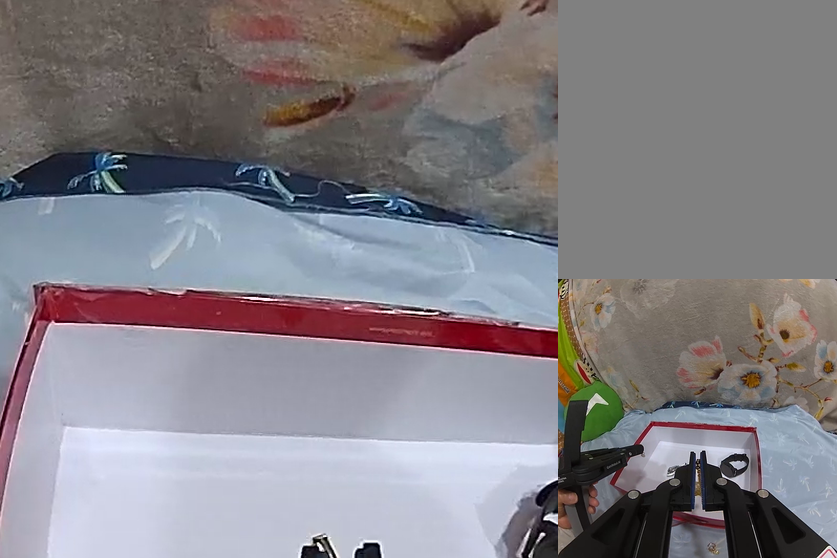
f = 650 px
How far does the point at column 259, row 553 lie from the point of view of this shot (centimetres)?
27.5 centimeters
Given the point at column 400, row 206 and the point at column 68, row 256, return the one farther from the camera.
the point at column 400, row 206
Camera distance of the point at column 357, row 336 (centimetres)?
29.2 centimeters
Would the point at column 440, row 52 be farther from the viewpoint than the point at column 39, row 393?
yes
